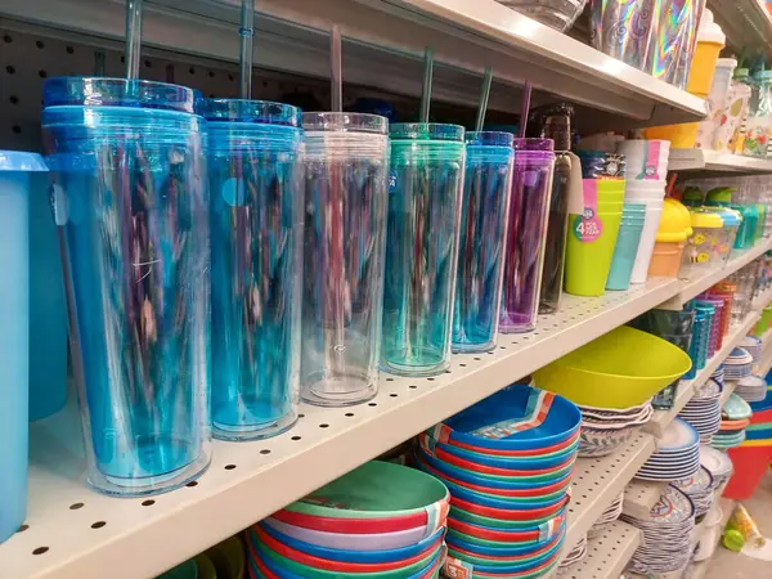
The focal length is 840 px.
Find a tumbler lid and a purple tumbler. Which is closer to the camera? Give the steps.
Tumbler lid: at (119, 93), depth ≈ 40.9 cm
Purple tumbler: at (525, 232), depth ≈ 75.4 cm
Compare the depths: 40.9 < 75.4
Answer: tumbler lid
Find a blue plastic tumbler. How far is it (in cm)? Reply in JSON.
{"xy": [135, 274], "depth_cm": 43.1}
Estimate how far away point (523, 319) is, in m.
0.764
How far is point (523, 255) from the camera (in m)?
0.757
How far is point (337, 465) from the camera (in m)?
0.520
